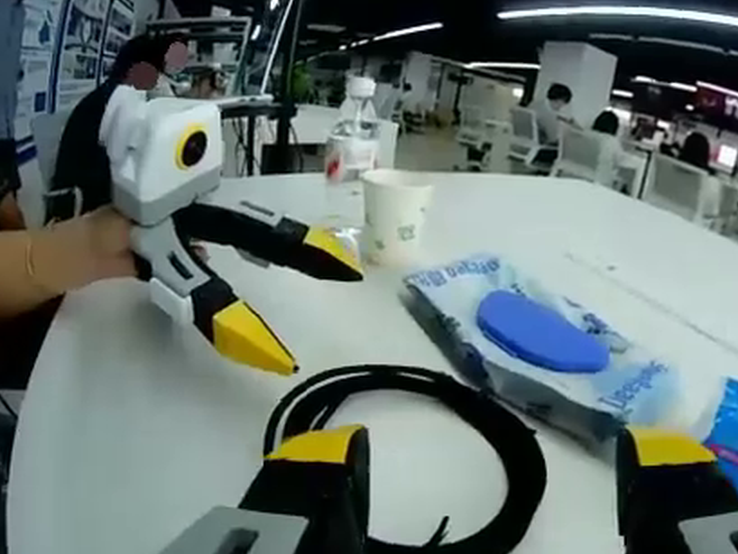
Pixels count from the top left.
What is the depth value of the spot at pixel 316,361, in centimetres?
25 cm, roughly.
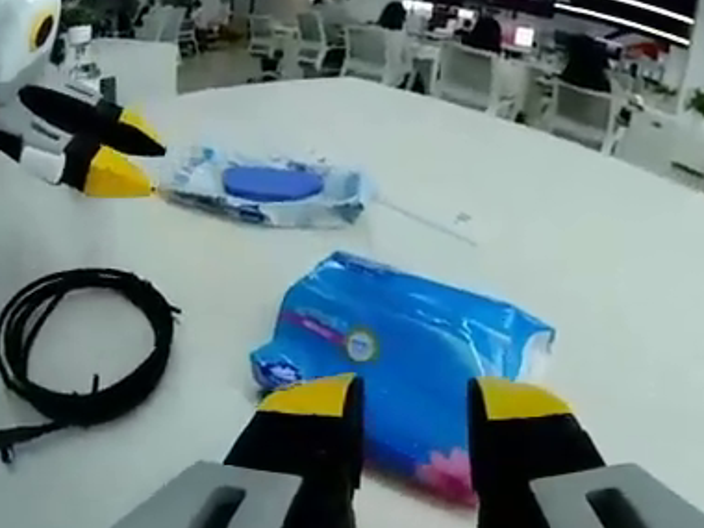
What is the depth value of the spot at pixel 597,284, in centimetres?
32 cm, roughly.
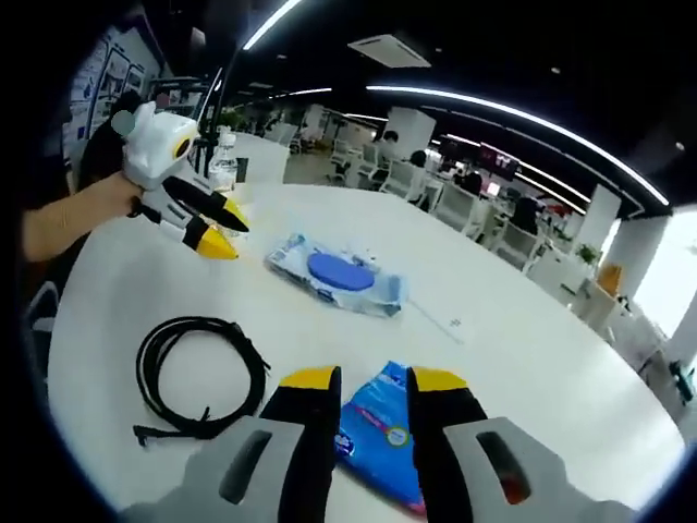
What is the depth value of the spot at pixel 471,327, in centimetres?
36 cm, roughly.
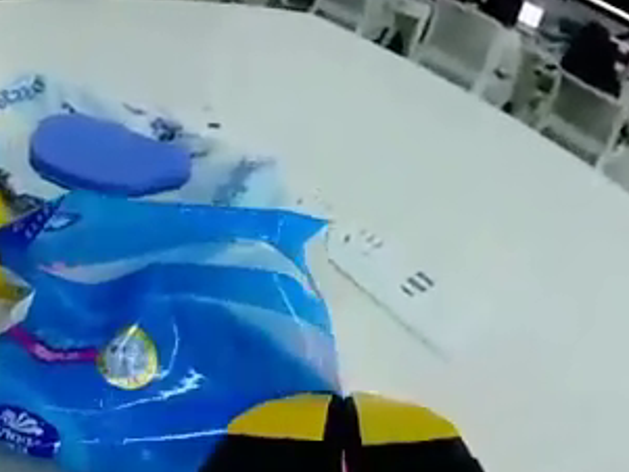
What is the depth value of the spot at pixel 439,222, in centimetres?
33 cm, roughly.
